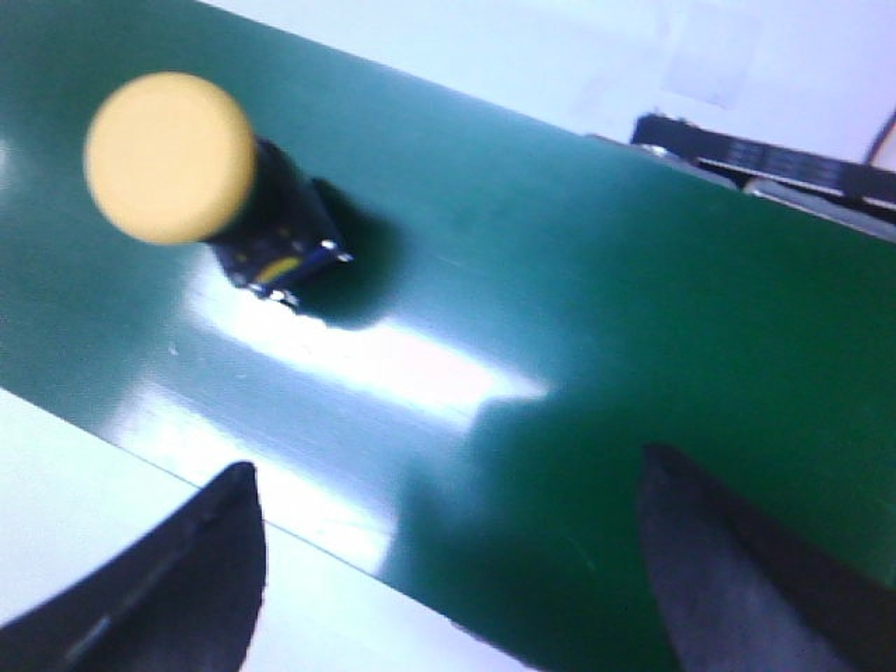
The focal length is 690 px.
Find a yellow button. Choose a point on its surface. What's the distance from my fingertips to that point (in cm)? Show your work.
Where the fingertips would meet: at (461, 508), depth ~ 11.7 cm
Yellow button: at (170, 147), depth ~ 14.0 cm
Ahead = object depth - fingertip depth = 14.0 - 11.7 = 2.3 cm
Right of the fingertips ~ -5.8 cm
Down from the fingertips ~ -6.7 cm
Straight-line distance = sqrt(ahead**2 + right**2 + down**2) = sqrt(2.3**2 + (-5.8)**2 + (-6.7)**2) = 9.2 cm
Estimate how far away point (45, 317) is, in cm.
23.0
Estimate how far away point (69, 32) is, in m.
0.244
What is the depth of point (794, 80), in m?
0.280
